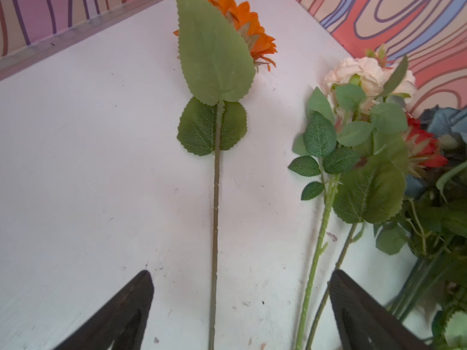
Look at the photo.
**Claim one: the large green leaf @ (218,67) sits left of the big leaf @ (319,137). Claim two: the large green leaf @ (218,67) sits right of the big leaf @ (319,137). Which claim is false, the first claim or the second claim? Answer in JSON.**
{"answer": "the second claim"}

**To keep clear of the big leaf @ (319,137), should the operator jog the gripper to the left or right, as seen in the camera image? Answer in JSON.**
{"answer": "left"}

